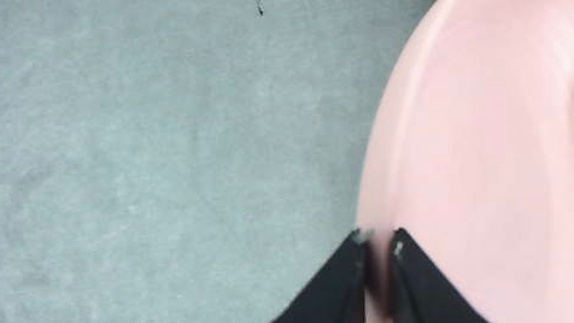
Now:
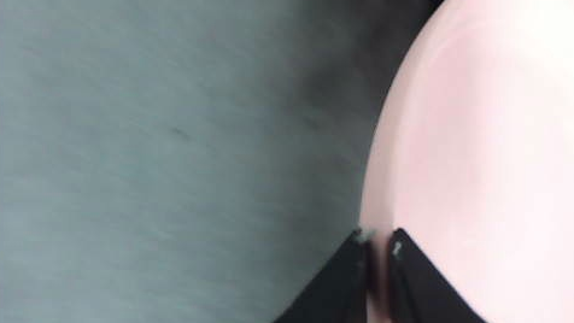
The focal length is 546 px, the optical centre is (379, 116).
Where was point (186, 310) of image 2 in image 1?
out of view
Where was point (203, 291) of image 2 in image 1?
out of view
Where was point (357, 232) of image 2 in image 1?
on the gripper
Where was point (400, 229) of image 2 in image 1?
on the gripper
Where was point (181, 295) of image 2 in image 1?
out of view
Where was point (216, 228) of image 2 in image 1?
out of view
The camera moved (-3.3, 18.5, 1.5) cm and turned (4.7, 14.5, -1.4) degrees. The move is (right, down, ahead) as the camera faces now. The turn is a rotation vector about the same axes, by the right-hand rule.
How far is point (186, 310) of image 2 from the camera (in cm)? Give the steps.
Same point in image 1: out of view, so can't triangulate
Depth ≈ 29.7 cm
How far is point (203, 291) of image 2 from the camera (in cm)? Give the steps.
Same point in image 1: out of view, so can't triangulate
Depth ≈ 29.9 cm
